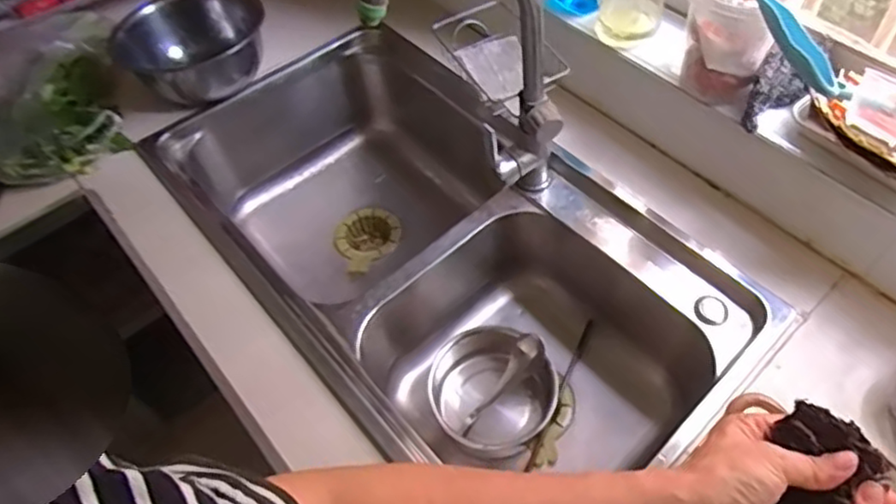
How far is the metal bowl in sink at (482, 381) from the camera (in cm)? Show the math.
Opposite edges: (493, 325), (493, 460)
True size ≈ 17.3 cm
Size in the image = 460 - 325 = 135 px
Focal length ≈ 640 px
Distance = focal length · true size / size in the image = 640 · 17.3 / 135 = 82.0 cm
